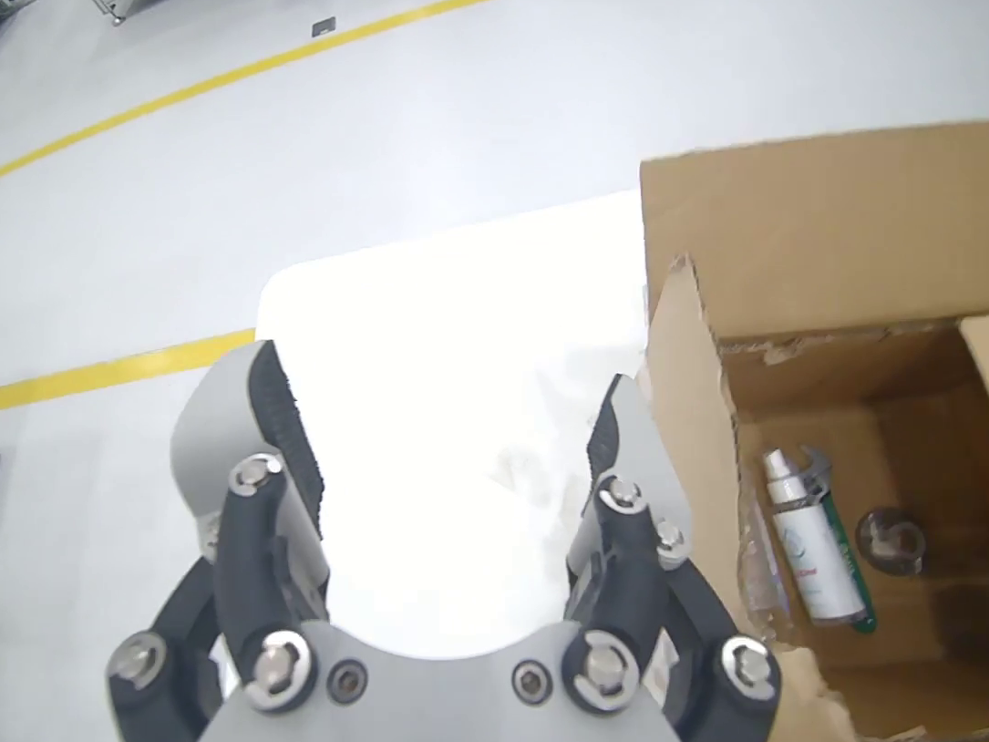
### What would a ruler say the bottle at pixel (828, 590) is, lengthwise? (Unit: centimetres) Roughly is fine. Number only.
14

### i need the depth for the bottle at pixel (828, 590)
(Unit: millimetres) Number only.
318

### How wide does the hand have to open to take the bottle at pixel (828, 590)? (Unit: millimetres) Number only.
38

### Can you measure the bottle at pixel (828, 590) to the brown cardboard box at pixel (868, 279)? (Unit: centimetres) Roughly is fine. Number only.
24

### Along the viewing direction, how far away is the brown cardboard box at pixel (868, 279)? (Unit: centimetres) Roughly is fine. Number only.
25

